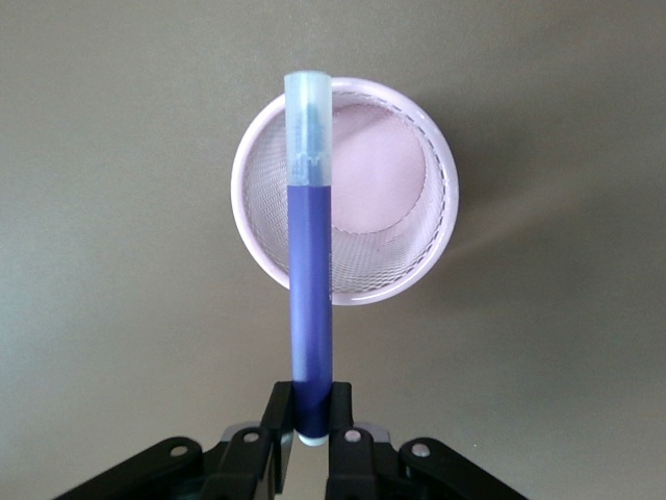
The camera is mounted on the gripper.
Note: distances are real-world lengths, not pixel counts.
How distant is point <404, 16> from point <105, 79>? 18.8 cm
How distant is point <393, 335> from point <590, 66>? 19.7 cm
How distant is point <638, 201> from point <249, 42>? 24.6 cm
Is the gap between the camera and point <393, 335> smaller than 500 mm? yes
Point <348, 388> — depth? 15.3 cm
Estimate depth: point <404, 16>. 21.9 cm
